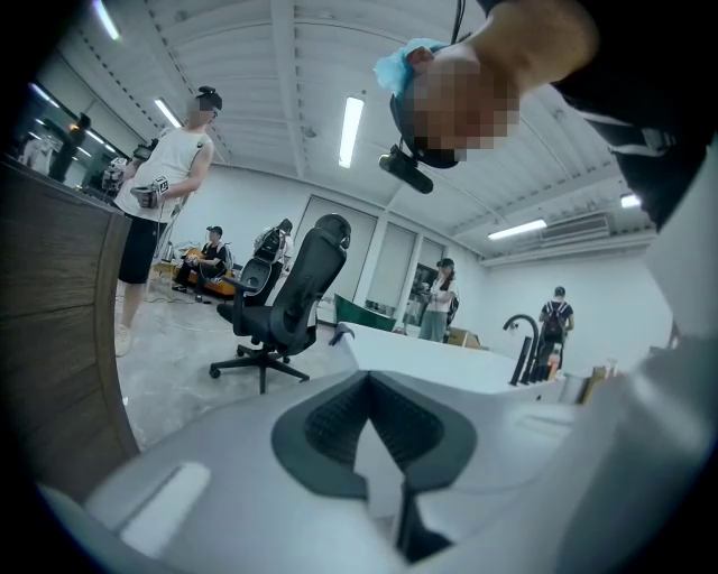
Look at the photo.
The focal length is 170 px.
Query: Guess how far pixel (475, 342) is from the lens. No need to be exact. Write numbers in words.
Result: Eight feet.
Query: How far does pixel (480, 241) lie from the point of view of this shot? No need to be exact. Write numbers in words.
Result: Eleven feet.
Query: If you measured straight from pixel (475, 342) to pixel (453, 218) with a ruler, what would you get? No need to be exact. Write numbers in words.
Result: Eight feet.
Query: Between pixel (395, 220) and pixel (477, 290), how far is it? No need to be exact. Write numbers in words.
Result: Nine feet.
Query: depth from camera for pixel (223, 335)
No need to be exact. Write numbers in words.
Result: Four feet.
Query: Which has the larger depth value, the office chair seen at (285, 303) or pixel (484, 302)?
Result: Pixel (484, 302).
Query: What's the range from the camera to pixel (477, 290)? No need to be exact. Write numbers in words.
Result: Thirteen feet.
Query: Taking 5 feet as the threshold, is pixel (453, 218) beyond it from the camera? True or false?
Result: True.
